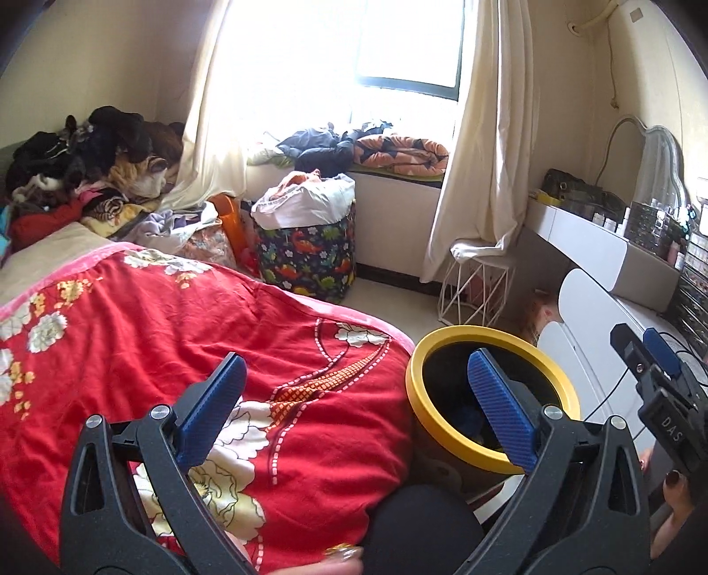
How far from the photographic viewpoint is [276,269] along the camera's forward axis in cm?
133.4

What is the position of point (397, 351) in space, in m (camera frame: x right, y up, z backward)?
(0.065, -0.105, -0.396)

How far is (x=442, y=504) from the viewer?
0.624 feet

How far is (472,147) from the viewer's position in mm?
1118

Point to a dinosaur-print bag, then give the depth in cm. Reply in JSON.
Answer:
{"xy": [310, 257], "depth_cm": 125.4}

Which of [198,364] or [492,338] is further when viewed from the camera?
[492,338]

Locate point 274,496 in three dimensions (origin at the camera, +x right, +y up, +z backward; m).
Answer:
(-0.066, -0.177, -0.165)

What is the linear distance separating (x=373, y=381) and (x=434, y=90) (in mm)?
2241

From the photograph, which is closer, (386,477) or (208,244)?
(386,477)

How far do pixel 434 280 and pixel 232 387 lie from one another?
1.482m

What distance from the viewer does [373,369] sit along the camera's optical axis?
1.120 ft

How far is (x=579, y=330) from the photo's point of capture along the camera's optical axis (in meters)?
0.564

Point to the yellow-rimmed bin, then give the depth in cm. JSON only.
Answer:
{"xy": [425, 412], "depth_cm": 26.2}

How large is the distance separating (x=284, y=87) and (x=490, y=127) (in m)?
1.803

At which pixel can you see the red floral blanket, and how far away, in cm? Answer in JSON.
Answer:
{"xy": [186, 336], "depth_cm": 31.8}

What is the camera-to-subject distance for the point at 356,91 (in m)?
1.879

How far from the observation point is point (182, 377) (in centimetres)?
25.9

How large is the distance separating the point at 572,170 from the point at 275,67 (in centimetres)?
229.3

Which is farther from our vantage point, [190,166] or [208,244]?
[190,166]

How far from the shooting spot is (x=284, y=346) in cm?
36.3
